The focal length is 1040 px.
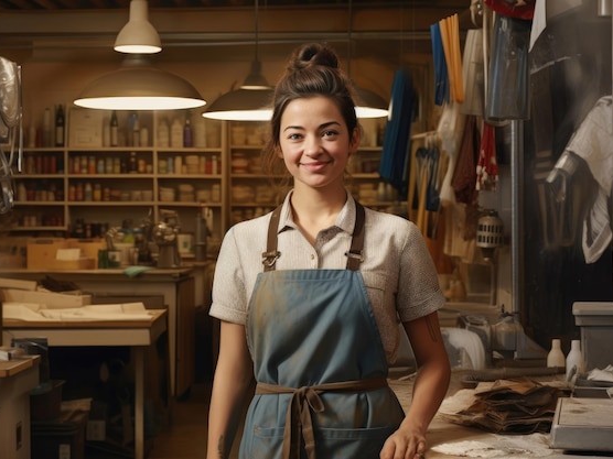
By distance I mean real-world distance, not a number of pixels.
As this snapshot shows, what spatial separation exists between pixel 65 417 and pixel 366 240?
354 cm

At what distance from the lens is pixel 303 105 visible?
6.75 ft

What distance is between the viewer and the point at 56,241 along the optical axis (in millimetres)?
8624

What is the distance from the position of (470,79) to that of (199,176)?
6.11 m

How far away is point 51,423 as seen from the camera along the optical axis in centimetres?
514

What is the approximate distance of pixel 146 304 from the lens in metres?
7.40

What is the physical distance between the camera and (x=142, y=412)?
585 cm

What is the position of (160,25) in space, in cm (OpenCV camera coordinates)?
(-149, -208, 1066)

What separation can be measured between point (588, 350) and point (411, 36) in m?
7.20

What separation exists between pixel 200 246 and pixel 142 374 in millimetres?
3445

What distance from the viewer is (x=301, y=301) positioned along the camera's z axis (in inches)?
79.4

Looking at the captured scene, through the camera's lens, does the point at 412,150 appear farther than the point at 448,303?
Yes

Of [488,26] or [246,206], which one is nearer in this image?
[488,26]

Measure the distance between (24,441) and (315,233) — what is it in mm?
2750

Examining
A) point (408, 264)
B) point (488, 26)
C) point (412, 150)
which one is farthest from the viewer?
point (412, 150)

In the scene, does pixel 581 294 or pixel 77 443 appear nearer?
pixel 581 294

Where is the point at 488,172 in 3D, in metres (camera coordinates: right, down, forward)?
(0.90, -0.28, 5.13)

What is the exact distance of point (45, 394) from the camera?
508 centimetres

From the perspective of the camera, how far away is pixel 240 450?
2.15 meters

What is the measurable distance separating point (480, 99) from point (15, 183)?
23.7 feet

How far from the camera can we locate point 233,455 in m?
6.30

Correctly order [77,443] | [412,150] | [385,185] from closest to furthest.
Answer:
[77,443] < [412,150] < [385,185]

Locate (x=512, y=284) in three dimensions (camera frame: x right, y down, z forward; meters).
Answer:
(0.94, 0.25, 4.78)
